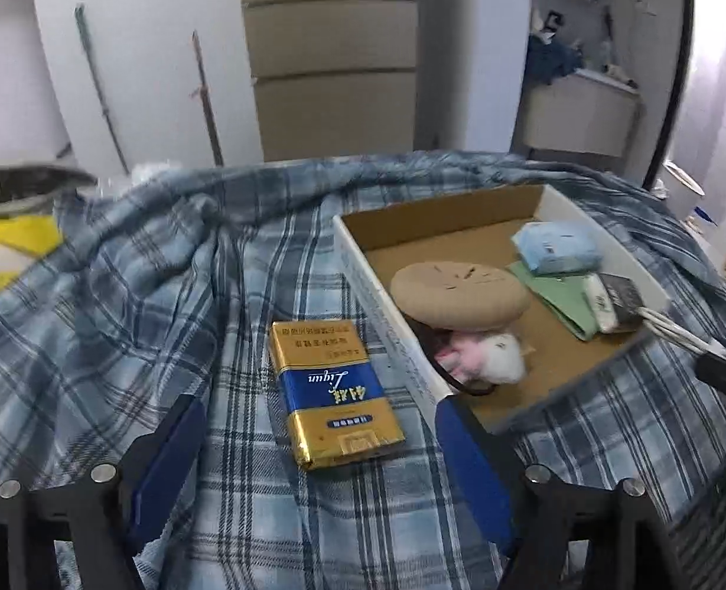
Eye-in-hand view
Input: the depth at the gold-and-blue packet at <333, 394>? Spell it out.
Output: seven inches
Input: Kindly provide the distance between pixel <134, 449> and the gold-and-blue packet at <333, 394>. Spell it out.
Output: five inches
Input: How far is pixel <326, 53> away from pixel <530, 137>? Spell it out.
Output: thirty-nine inches
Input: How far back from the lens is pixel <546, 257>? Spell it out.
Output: eleven inches
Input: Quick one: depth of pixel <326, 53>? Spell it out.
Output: thirty-six inches
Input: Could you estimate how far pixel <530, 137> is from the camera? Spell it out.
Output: fifty-five inches
